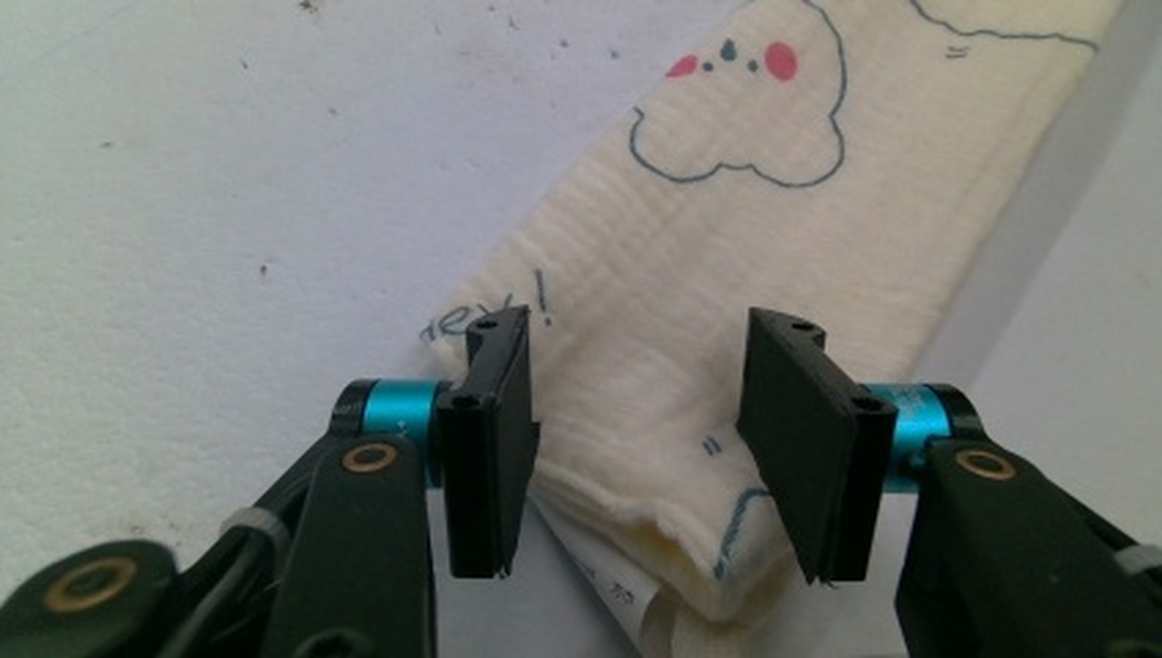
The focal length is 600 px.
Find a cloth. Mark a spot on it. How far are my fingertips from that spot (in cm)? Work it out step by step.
Where the fingertips would meet: at (632, 368), depth ≈ 11.4 cm
Cloth: at (796, 185), depth ≈ 12.9 cm
Forward = object depth - fingertip depth = 12.9 - 11.4 = 1.5 cm
Right of the fingertips ≈ 3.7 cm
Down from the fingertips ≈ -3.9 cm
Straight-line distance = √(forward² + right² + down²) = √(1.5² + 3.7² + (-3.9)²) = 5.6 cm
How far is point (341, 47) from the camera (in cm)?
16.2
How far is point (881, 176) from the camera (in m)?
0.132
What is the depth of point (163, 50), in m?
0.161
